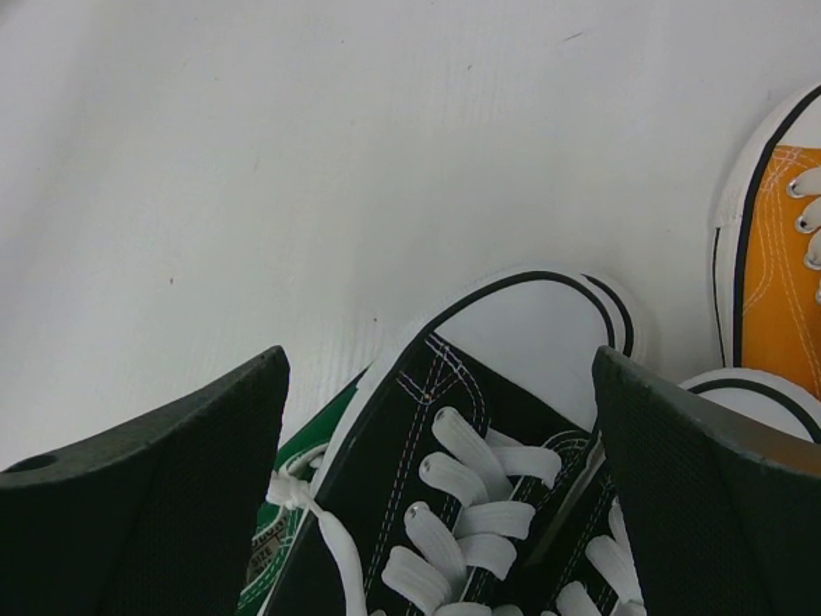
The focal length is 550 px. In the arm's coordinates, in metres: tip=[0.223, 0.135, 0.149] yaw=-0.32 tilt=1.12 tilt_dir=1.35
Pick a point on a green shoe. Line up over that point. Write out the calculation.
Green shoe: at (277, 523)
Going straight down, the gripper lands at: (465, 373)
Offset right in the picture ≈ -0.090 m
Offset up in the picture ≈ -0.058 m
Picture right, in the arm's axes = (cos(yaw), sin(yaw)) = (cos(-0.32), sin(-0.32)) = (0.949, -0.315)
Picture up, in the arm's axes = (-sin(yaw), cos(yaw)) = (0.315, 0.949)
Move = offset right * picture right + offset up * picture up = -0.090 * (0.949, -0.315) + (-0.058) * (0.315, 0.949) = (-0.104, -0.027) m
Goal = tip + move = (0.223, 0.135) + (-0.104, -0.027) = (0.119, 0.108) m
Length of the move = sqrt((-0.104)^2 + (-0.027)^2) = 0.107 m
Lined up to begin with (within 0.02 m)? 0.107 >= 0.02, so no
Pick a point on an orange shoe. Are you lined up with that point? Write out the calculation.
Orange shoe: at (804, 211)
Going straight down, the gripper lands at: (465, 373)
Offset right in the picture ≈ 0.141 m
Offset up in the picture ≈ 0.069 m
Picture right, in the arm's axes = (cos(yaw), sin(yaw)) = (cos(-0.32), sin(-0.32)) = (0.949, -0.315)
Picture up, in the arm's axes = (-sin(yaw), cos(yaw)) = (0.315, 0.949)
Move = offset right * picture right + offset up * picture up = 0.141 * (0.949, -0.315) + 0.069 * (0.315, 0.949) = (0.156, 0.021) m
Goal = tip + move = (0.223, 0.135) + (0.156, 0.021) = (0.379, 0.156) m
Length of the move = sqrt(0.156^2 + 0.021^2) = 0.157 m
Lined up (within 0.02 m)? 0.157 >= 0.02, so no
